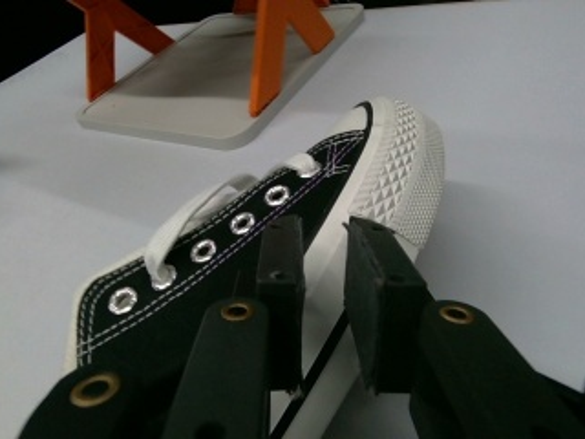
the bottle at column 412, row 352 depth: not in this picture
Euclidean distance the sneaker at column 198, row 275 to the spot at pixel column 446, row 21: 372 millimetres
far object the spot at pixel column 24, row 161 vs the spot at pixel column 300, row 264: the spot at pixel column 24, row 161
